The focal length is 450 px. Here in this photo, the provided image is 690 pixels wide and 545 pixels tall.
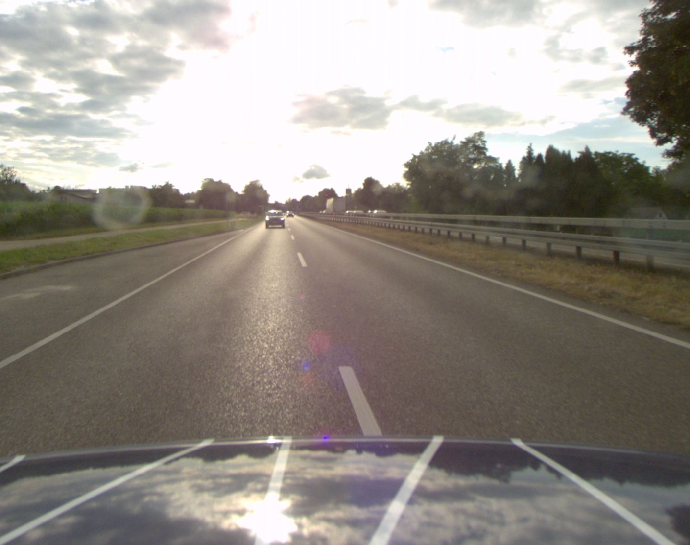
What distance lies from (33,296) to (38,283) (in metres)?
1.67

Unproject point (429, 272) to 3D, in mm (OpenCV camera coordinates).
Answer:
(1980, -58, 11432)

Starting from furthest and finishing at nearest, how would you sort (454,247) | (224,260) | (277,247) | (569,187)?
(569,187) → (277,247) → (454,247) → (224,260)

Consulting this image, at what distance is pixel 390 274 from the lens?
37.2 feet

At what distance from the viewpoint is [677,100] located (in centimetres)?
1933

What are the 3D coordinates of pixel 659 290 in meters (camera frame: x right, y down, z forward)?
(5.60, 0.25, 9.03)

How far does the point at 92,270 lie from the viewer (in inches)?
487

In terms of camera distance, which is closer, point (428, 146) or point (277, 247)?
point (277, 247)

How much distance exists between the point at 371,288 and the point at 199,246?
535 inches

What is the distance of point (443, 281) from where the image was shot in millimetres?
10079

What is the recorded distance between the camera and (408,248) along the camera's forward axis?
17.1 m

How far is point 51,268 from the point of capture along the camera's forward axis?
11793 mm

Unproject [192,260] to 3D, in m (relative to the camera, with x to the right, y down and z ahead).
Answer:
(-5.43, -0.43, 15.12)

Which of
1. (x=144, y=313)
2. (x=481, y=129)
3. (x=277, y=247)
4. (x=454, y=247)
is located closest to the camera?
(x=144, y=313)

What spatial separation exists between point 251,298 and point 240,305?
1.88 ft

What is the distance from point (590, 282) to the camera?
31.8ft

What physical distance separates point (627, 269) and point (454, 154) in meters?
42.7

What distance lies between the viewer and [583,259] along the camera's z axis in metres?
13.4

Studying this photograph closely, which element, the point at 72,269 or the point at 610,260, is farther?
the point at 610,260

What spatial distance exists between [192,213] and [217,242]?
39.9 m

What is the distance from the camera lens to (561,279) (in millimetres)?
10047

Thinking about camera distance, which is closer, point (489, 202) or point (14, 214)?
point (14, 214)

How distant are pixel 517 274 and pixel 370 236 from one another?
14433 millimetres
